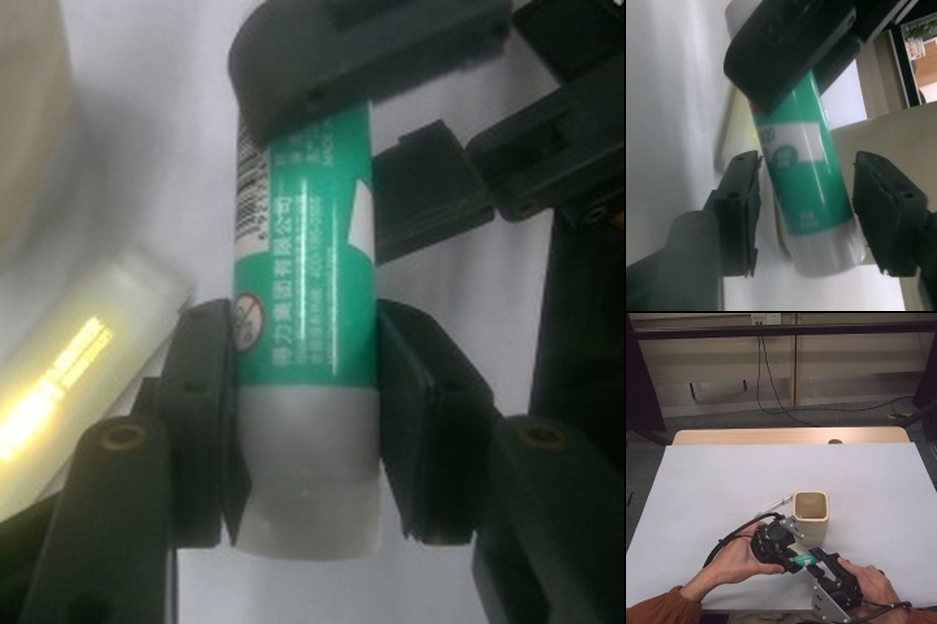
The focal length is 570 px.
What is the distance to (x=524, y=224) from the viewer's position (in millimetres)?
192

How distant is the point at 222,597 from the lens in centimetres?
14.1

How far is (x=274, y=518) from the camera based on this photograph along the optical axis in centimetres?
8.1

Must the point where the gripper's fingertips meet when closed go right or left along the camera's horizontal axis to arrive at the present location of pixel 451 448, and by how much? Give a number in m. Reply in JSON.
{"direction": "right", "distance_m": 0.020}

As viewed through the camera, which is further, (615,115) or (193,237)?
(193,237)

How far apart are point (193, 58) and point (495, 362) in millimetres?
131

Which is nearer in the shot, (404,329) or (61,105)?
(404,329)

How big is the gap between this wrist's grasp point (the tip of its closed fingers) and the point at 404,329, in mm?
36

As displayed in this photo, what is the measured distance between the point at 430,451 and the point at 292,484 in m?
0.02

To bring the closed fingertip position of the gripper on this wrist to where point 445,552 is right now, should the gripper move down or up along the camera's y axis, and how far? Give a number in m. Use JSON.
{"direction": "down", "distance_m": 0.059}

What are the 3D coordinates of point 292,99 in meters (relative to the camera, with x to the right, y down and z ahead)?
(-0.003, -0.030, 0.079)

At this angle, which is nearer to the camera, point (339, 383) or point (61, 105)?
point (339, 383)

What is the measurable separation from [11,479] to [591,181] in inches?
5.65

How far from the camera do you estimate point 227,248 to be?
161 mm

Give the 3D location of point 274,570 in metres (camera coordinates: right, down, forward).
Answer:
(-0.010, 0.068, 0.147)

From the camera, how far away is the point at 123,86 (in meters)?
0.16

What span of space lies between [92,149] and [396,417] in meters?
0.12

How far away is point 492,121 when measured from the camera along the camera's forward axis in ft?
0.65

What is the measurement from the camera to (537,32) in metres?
0.14

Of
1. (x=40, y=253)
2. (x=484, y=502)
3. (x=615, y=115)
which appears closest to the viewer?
(x=484, y=502)

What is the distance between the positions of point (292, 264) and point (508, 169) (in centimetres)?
7.0

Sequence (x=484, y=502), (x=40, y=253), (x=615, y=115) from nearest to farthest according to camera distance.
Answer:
(x=484, y=502), (x=615, y=115), (x=40, y=253)

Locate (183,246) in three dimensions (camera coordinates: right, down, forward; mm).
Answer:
(-37, -19, 157)

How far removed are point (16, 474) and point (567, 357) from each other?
0.22 meters

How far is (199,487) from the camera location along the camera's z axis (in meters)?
0.07

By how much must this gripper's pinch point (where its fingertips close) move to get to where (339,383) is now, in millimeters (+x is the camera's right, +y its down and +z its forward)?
(7, 2, -34)

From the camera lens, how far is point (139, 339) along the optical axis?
0.14m
